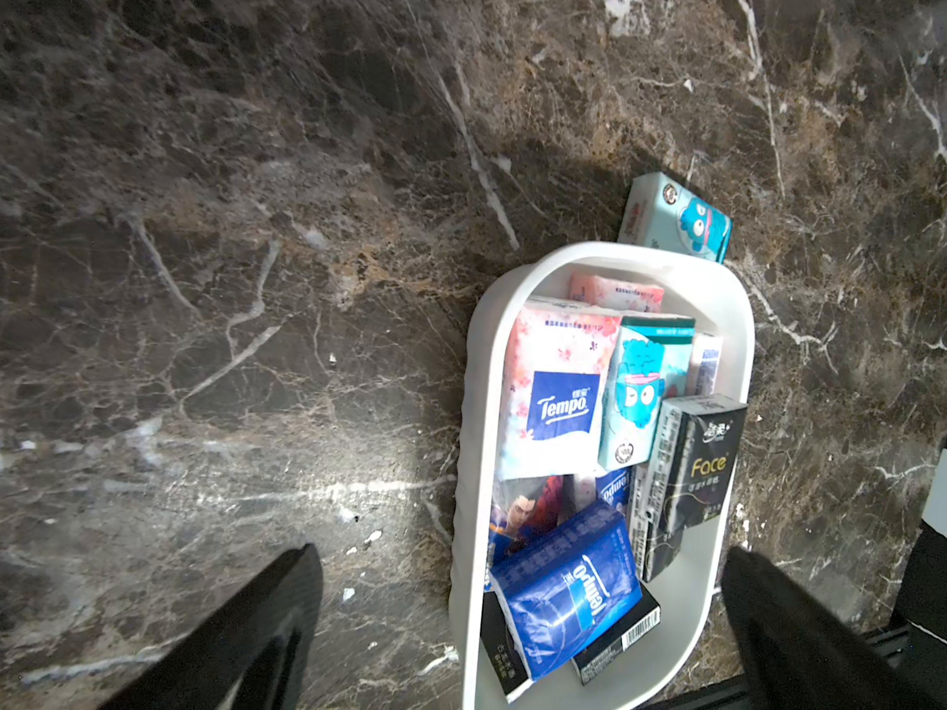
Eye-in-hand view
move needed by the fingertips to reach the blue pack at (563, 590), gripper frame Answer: 1.6cm to the right; 10.1cm down; 6.1cm forward
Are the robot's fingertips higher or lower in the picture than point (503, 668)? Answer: higher
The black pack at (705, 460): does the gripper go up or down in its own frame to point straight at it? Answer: down
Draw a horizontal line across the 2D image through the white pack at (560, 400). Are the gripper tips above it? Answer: no
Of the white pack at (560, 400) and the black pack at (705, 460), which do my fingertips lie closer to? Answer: the white pack
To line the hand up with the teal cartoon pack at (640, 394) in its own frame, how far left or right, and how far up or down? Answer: 5.3cm to the right; 2.0cm down
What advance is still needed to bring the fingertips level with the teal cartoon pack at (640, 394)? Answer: ~10.1cm
